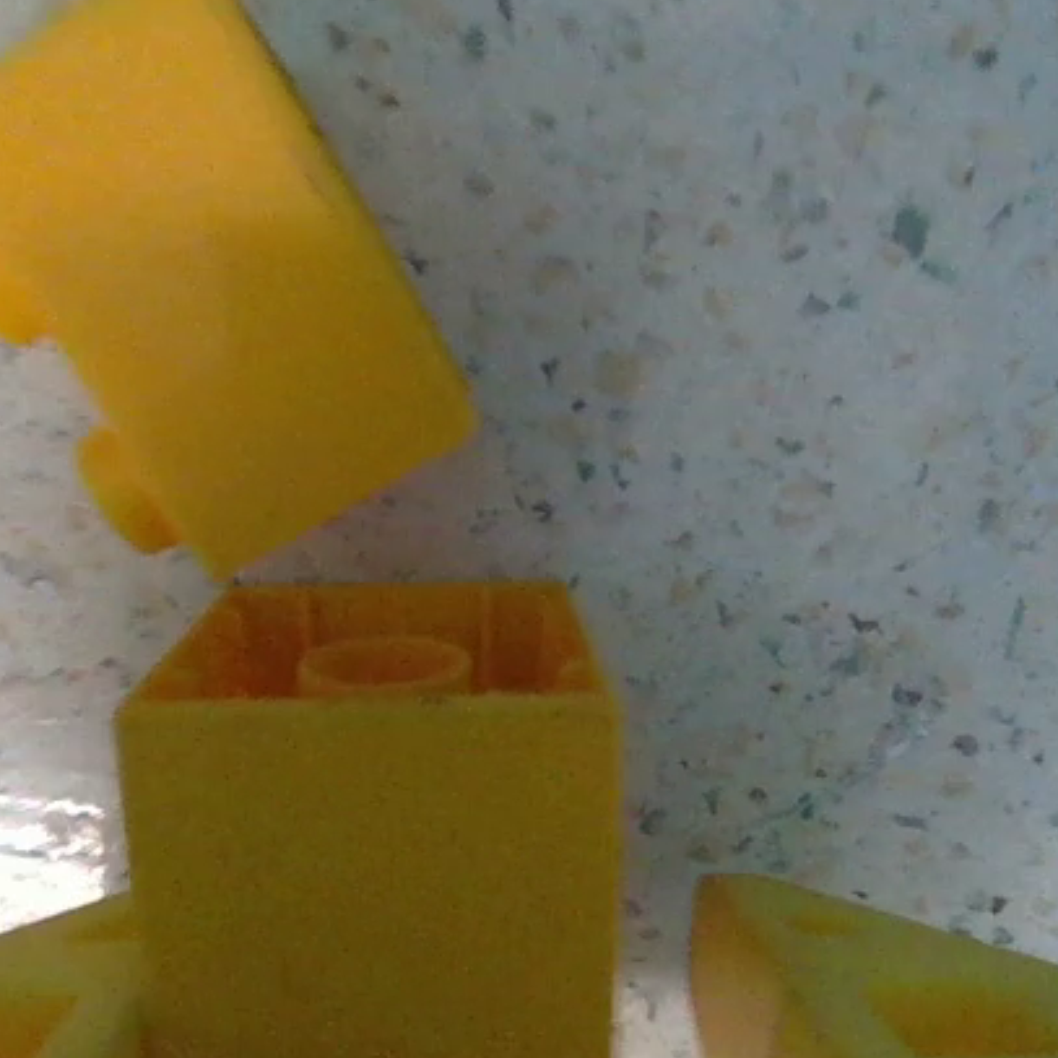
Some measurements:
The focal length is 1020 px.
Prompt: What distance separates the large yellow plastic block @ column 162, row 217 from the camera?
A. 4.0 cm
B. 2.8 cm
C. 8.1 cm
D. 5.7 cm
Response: D

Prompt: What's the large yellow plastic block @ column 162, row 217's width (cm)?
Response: 1.9 cm

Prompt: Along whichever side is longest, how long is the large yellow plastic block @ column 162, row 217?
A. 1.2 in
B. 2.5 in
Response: A

